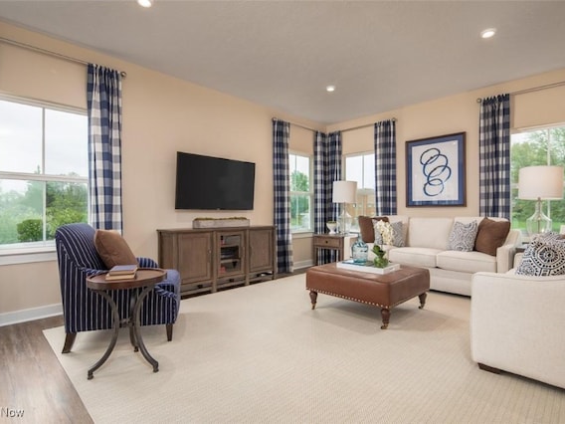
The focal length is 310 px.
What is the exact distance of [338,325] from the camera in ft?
9.39

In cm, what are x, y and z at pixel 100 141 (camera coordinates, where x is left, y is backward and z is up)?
(198, -343, 77)

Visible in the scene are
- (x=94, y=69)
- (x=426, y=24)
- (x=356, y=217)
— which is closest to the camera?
(x=426, y=24)

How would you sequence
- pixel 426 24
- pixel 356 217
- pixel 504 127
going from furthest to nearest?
pixel 356 217 > pixel 504 127 > pixel 426 24

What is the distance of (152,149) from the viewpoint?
3976 mm

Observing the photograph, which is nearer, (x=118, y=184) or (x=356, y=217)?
(x=118, y=184)

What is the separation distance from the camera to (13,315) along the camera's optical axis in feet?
9.85

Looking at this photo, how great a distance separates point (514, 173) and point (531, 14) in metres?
2.19

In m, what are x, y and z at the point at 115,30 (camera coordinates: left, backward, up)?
(1.61, -3.04, 1.76)

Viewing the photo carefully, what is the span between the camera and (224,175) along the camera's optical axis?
461cm

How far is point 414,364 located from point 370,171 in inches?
166

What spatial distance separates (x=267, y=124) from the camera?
531 cm

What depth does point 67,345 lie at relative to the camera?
7.73 feet

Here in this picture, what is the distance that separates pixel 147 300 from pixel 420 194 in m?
4.33

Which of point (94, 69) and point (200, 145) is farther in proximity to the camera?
point (200, 145)

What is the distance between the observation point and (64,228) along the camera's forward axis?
2374mm

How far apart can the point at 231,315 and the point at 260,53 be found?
283cm

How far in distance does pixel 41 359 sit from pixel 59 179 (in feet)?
6.15

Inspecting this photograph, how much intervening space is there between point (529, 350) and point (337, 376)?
3.78 ft

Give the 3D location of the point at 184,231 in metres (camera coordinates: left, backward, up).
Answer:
(1.21, -3.86, -0.24)

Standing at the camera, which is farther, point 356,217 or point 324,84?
point 356,217

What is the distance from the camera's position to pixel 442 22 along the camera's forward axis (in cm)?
283

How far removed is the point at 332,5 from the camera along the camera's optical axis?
8.59 feet
